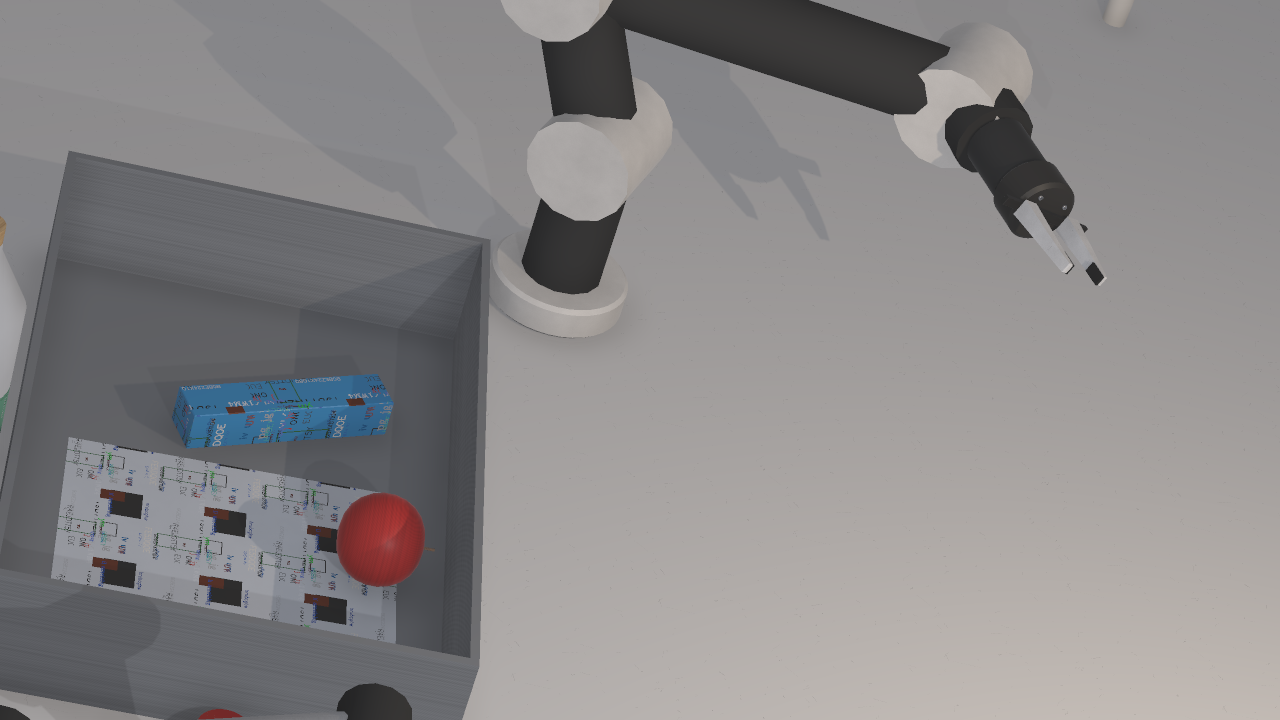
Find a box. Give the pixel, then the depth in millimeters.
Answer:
[281, 410], 3242 millimeters

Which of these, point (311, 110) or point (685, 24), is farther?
point (311, 110)

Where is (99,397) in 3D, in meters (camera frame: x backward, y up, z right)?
(-3.249, -0.034, -0.486)

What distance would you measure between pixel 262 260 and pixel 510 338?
258 millimetres

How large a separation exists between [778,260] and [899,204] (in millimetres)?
210

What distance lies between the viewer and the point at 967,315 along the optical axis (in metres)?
3.737

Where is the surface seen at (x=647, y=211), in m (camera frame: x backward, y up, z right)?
(-3.730, 0.153, 0.008)

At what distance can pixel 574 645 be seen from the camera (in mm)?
3160

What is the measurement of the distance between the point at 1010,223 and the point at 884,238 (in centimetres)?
44.1

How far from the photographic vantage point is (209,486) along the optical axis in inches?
125.68

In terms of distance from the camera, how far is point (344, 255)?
339.9 centimetres

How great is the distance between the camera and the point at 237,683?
2.928 metres

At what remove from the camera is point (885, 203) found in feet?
12.680

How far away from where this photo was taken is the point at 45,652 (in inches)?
114.33

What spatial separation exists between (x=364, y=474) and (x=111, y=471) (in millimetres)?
233

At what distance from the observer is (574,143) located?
3.400 metres

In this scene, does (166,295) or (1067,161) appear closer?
(166,295)

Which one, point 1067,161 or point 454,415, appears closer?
point 454,415
